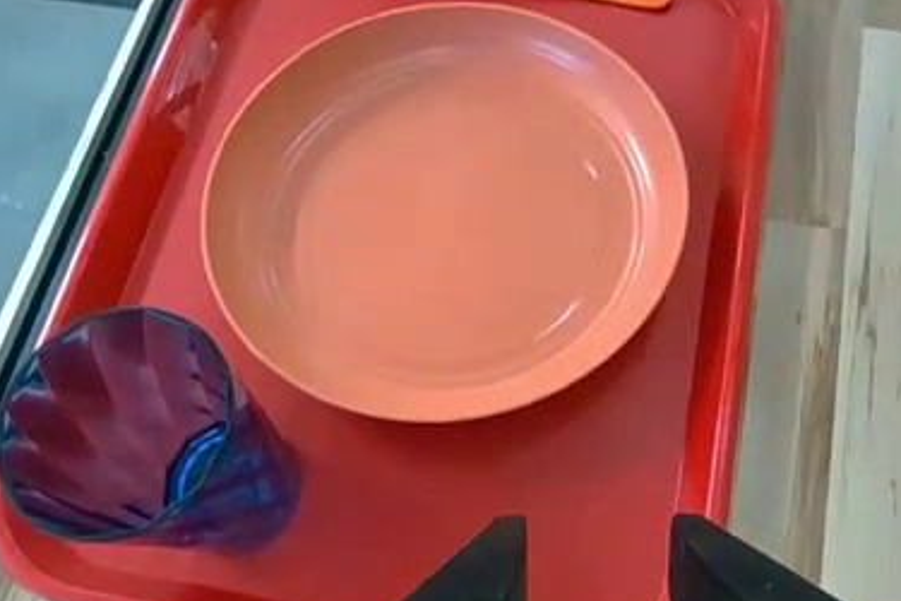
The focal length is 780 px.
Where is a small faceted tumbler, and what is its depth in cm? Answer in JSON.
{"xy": [142, 457], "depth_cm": 36.5}
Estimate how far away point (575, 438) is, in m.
0.390
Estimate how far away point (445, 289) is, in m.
0.414
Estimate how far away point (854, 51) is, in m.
0.465
